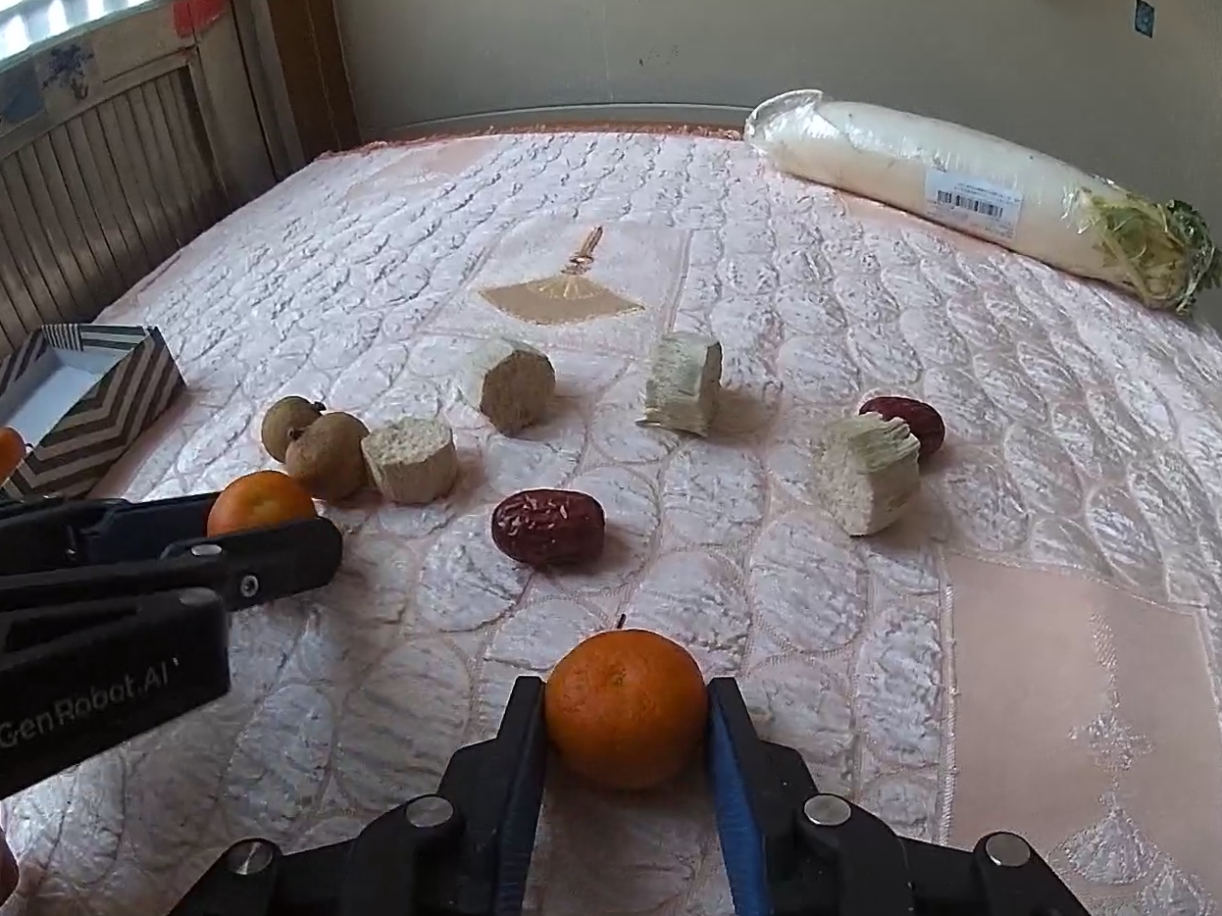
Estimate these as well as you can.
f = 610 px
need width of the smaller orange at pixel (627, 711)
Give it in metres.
Best guess: 0.031 metres.
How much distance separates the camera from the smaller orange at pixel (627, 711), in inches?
Close to 4.1 inches.
